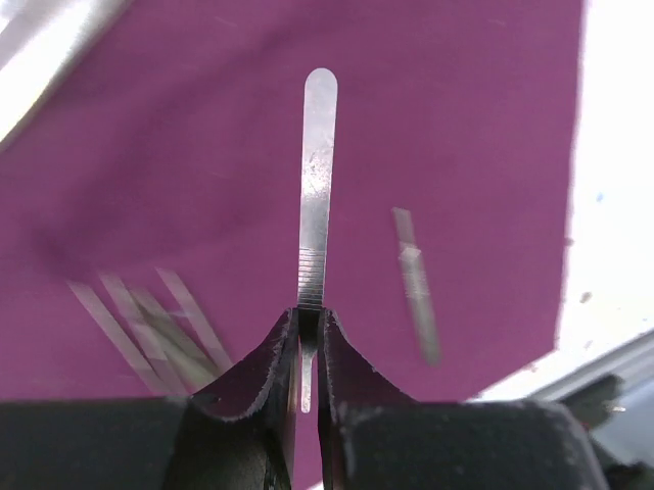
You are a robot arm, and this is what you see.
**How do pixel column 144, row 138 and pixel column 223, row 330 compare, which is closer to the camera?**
Pixel column 144, row 138.

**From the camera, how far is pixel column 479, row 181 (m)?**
About 0.246m.

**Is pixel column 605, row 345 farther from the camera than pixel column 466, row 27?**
Yes.

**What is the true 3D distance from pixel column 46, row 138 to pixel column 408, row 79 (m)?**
About 0.162m.

